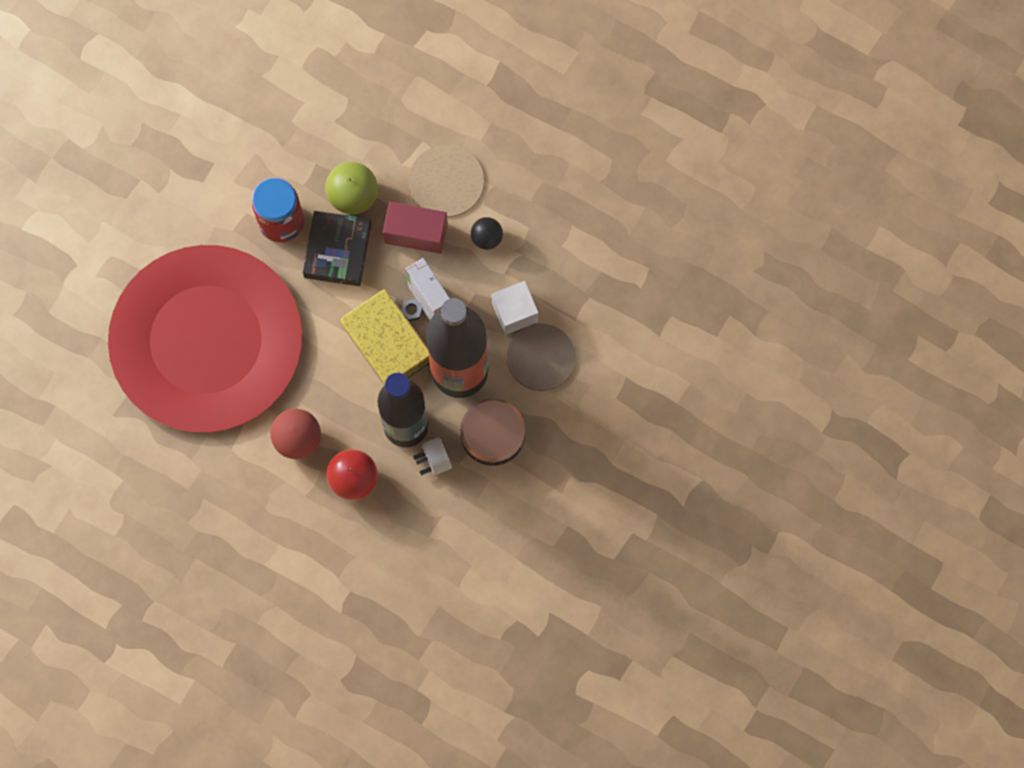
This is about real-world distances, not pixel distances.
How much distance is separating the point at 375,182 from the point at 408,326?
0.202 metres

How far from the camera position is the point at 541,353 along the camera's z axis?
10.729 ft

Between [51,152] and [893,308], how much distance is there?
45.65 inches

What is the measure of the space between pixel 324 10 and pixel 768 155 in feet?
2.112

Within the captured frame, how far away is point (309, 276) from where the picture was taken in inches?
129.39

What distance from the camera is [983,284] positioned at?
3.294 meters

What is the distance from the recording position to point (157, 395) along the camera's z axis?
3.252 meters

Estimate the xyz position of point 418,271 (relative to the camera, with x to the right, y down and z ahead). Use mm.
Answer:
(-122, -147, 3209)

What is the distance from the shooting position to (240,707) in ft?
10.381

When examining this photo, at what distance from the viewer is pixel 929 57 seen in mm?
3371

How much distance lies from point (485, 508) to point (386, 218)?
408 millimetres

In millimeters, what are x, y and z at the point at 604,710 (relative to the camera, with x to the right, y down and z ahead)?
(119, 420, 3161)

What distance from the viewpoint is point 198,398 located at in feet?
10.681

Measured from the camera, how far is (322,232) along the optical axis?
10.786 feet
